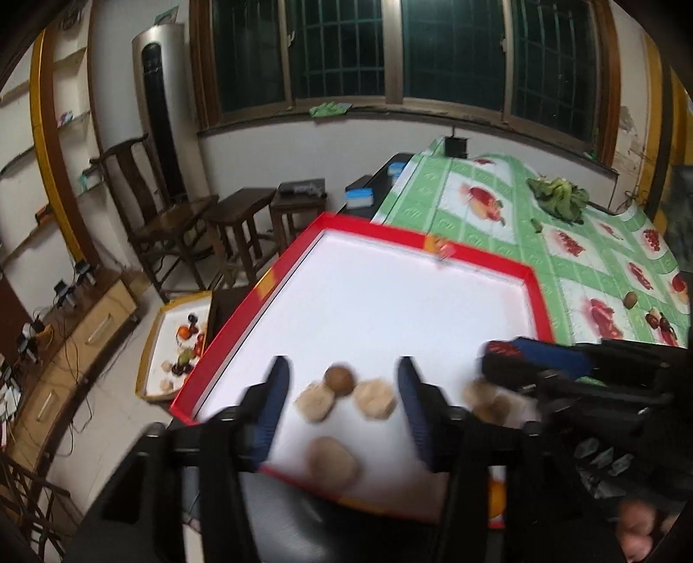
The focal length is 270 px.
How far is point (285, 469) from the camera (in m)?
0.135
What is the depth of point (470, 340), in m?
0.205
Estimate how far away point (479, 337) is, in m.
0.207
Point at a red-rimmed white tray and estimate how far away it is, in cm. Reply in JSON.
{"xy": [359, 294], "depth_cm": 24.4}
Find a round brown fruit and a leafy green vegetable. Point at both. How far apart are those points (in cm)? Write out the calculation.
Round brown fruit: at (340, 380), depth ≈ 16.0 cm
Leafy green vegetable: at (559, 198), depth ≈ 41.2 cm
Gap across the image ≈ 53.7 cm
Depth gap = 41.2 − 16.0 = 25.2 cm
Total distance = √(gap across the image² + depth gap²) = √(53.7² + 25.2²) = 59.3 cm
